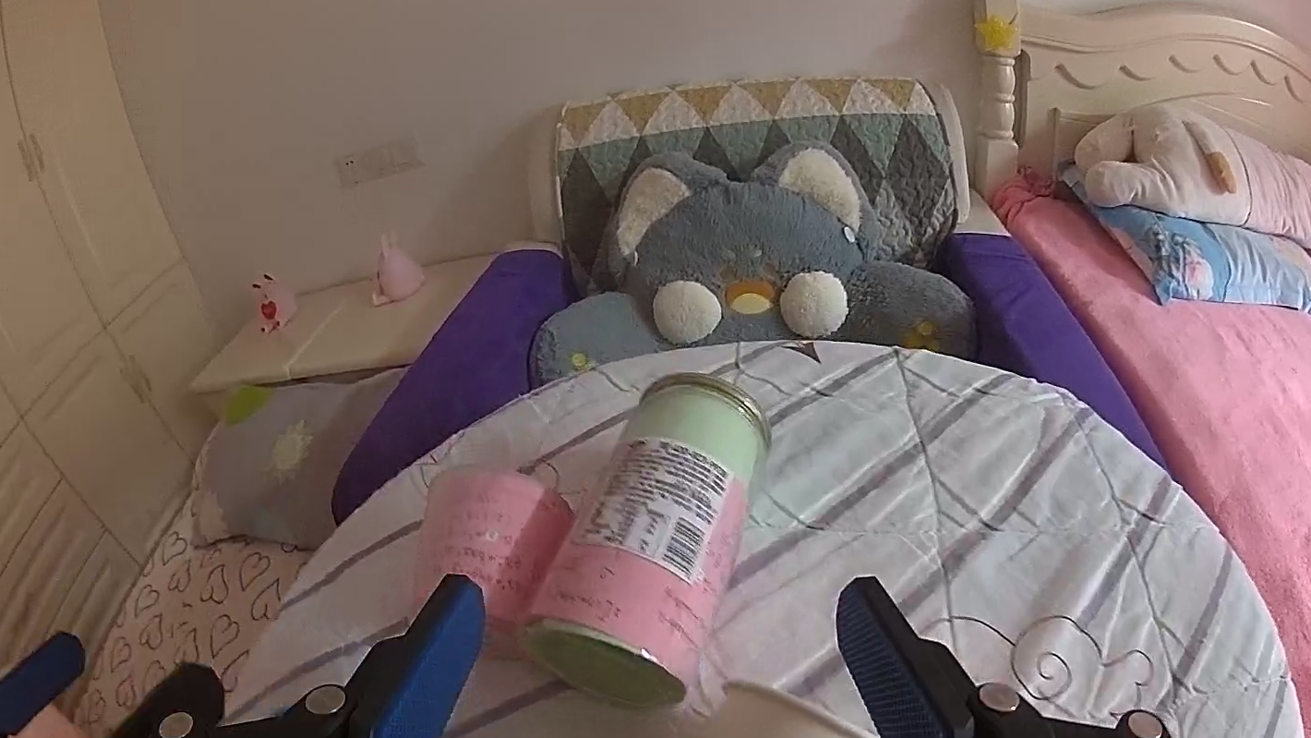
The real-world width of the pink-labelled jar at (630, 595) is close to 6.1 centimetres.
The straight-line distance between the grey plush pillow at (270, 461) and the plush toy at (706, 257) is 86.3 centimetres.
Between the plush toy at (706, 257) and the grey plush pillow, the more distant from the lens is the grey plush pillow.
